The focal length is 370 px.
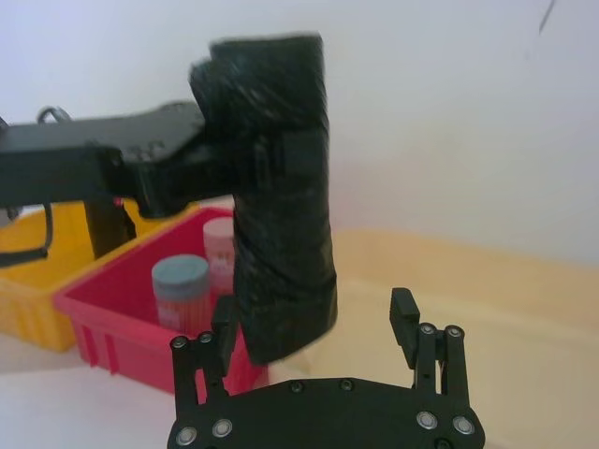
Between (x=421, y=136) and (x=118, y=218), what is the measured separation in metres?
0.384

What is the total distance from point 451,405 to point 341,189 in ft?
1.351

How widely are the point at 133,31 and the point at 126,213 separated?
265 millimetres

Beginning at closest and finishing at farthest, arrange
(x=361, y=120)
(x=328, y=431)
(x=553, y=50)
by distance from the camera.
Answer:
1. (x=328, y=431)
2. (x=553, y=50)
3. (x=361, y=120)

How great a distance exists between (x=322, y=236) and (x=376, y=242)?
280 mm

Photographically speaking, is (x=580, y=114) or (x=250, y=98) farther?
(x=580, y=114)

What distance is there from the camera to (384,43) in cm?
41.4

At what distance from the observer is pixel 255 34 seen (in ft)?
1.519

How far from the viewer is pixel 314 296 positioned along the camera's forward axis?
189 millimetres

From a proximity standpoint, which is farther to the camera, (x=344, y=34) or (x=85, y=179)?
(x=344, y=34)

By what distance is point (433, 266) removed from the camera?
1.434 ft

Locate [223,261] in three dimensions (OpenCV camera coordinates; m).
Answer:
(-0.086, 0.041, 0.404)

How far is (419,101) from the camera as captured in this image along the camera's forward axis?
16.69 inches

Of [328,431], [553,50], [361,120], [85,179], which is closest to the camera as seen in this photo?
[328,431]

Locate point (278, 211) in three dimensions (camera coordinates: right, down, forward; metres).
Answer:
(-0.010, -0.006, 0.164)

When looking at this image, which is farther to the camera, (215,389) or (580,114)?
(580,114)

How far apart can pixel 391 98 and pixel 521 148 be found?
6.05 inches

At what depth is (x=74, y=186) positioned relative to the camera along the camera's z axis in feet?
0.484

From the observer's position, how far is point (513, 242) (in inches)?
17.44

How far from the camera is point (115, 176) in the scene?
0.486ft

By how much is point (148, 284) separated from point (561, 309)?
1.502 feet

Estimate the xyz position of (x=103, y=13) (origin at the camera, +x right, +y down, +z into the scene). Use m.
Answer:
(-0.283, -0.303, 0.521)

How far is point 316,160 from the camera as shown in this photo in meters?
0.158
